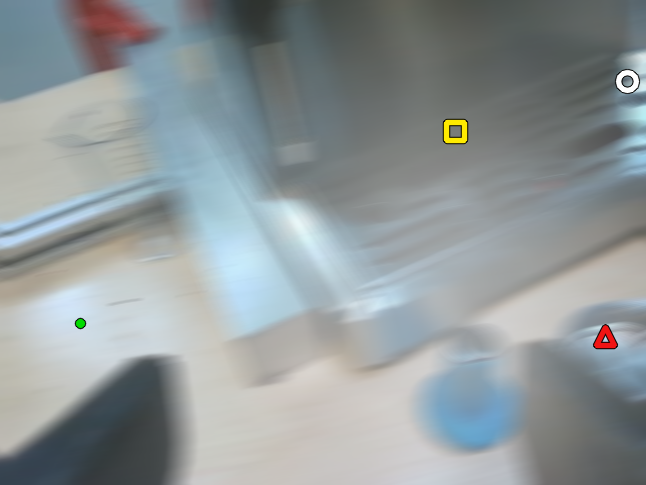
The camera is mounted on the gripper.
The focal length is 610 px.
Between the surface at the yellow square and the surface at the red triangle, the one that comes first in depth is the surface at the red triangle.
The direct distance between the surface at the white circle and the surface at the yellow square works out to 13.8 cm.
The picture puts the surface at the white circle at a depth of 45.9 cm.
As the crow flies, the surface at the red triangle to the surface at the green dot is 34.8 cm.
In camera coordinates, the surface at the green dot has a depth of 44.2 cm.
